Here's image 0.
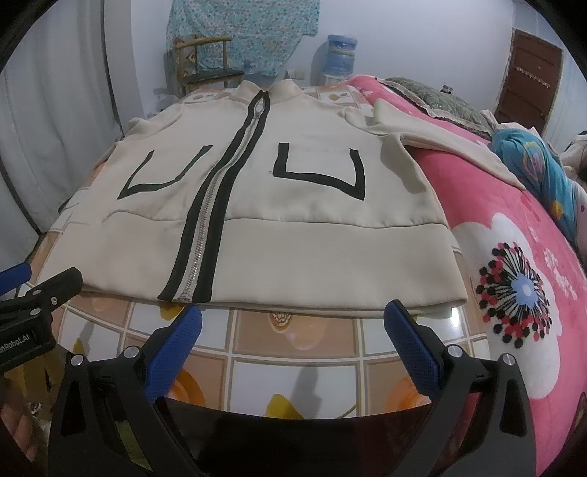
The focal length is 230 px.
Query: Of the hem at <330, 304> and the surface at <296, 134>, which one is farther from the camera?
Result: surface at <296, 134>
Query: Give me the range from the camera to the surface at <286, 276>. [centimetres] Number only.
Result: 18.4
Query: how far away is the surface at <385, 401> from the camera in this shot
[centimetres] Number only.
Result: 12.7
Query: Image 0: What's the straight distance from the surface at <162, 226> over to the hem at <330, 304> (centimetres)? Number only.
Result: 18.2
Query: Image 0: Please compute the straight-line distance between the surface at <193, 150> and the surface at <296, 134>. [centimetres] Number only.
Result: 17.4
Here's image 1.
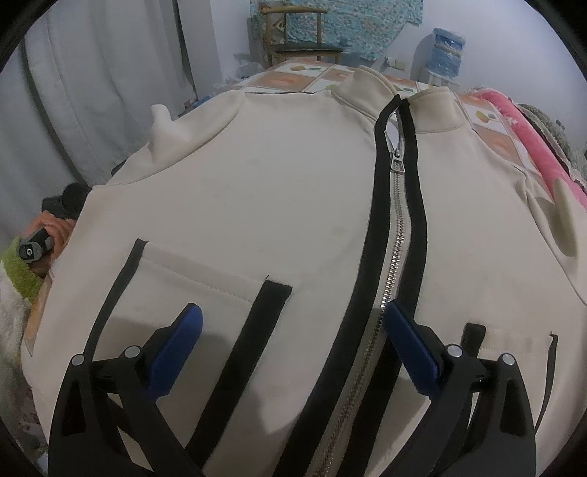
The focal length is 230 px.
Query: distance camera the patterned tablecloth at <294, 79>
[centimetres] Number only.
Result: 32.9
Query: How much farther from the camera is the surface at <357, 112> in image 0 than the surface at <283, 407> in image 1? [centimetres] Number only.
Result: 37.0
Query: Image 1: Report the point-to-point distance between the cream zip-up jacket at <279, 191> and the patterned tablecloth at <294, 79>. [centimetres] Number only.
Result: 30.5
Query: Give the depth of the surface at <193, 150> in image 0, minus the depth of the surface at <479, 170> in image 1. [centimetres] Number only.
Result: 13.3
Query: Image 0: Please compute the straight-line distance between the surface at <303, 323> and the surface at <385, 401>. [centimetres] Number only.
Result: 9.2
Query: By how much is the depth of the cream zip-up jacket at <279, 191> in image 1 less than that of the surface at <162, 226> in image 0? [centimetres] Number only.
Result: 4.9
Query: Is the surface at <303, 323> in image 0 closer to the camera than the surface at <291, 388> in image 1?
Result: No.
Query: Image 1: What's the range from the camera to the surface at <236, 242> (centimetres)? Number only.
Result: 13.9
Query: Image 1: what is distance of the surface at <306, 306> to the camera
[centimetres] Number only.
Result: 11.6
